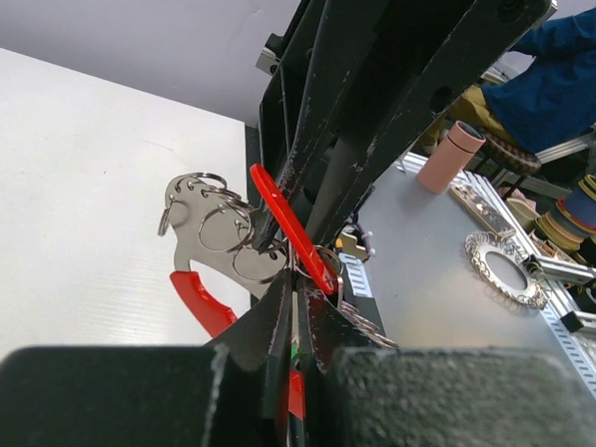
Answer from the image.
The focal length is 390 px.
Operator: please estimate depth for the red tag located at x=292, y=228
Options: 134 mm | 219 mm
Robot: 134 mm
Operator: Let me know the depth of the metal plate located at x=185, y=221.
Options: 76 mm | 355 mm | 164 mm | 767 mm
Robot: 164 mm
Operator: If I'm looking through this camera, how far away is point x=434, y=258?
Options: 428 mm | 622 mm | 905 mm
Robot: 622 mm
Operator: am i right that point x=375, y=200 is further from camera than point x=211, y=238
Options: No | Yes
Robot: Yes
Operator: Given point x=33, y=266 and point x=391, y=10, return the one farther from the camera.
Options: point x=33, y=266 | point x=391, y=10
Robot: point x=33, y=266
Operator: Is the gap between the camera and point x=357, y=294 smaller than 300 mm?
Options: No | Yes
Robot: No
Operator: distance camera point x=78, y=8
Options: 379 mm | 1412 mm | 588 mm | 911 mm
Robot: 588 mm
